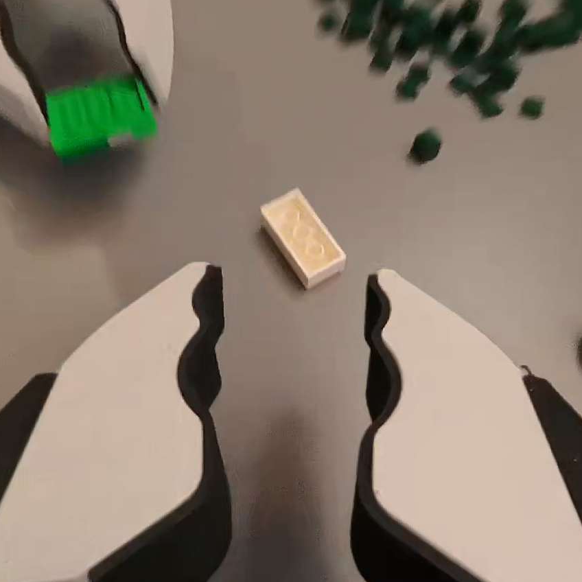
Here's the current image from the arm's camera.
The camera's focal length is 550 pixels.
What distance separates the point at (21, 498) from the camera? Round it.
7cm
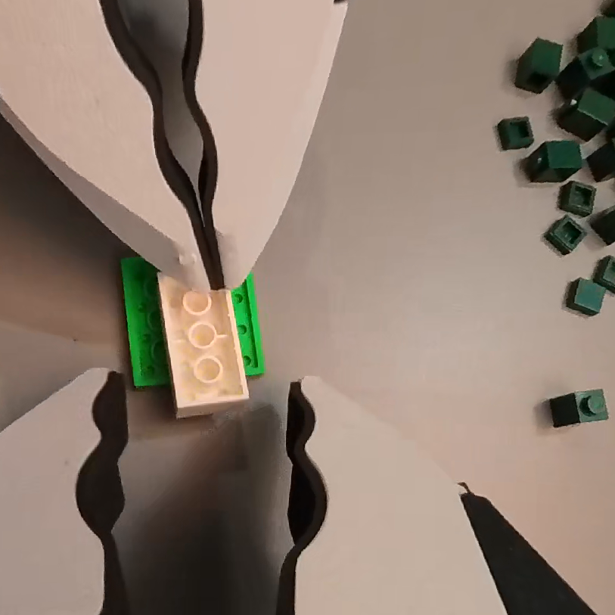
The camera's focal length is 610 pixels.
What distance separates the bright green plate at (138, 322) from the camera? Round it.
15cm
